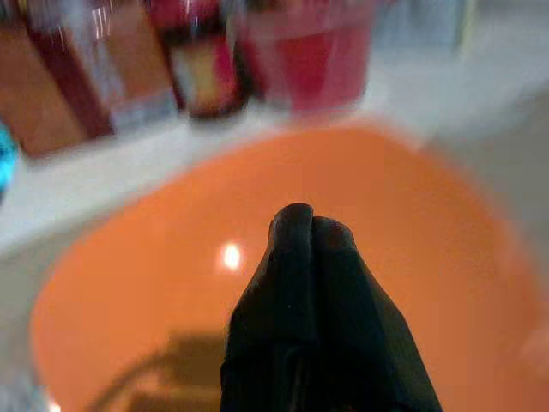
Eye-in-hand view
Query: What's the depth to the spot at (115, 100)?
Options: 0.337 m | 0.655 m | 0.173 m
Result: 0.337 m
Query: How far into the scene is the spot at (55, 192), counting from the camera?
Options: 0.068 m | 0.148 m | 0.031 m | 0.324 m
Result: 0.324 m
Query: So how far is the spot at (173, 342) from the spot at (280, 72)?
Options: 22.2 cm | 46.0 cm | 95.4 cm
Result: 22.2 cm
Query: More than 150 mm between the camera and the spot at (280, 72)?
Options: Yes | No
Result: Yes
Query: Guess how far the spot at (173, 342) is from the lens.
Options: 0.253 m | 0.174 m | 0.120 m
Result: 0.174 m
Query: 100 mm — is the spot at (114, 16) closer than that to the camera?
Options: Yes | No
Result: No
